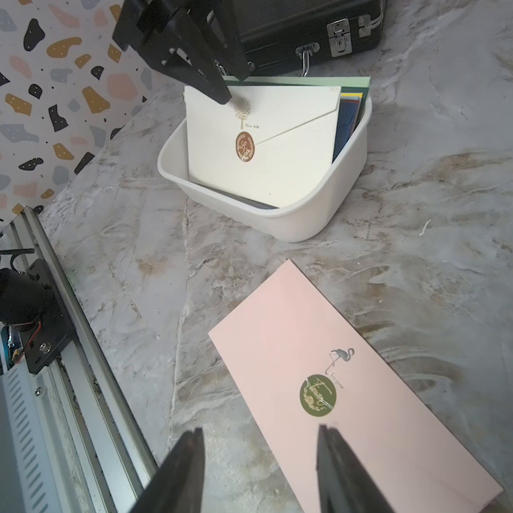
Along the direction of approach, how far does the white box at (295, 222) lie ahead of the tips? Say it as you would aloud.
twenty-one centimetres
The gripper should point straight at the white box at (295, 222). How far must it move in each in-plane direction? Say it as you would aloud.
right three centimetres, then up zero centimetres
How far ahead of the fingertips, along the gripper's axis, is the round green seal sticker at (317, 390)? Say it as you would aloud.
twelve centimetres
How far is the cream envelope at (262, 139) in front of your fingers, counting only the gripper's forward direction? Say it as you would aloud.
thirty centimetres
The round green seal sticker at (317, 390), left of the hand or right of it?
right
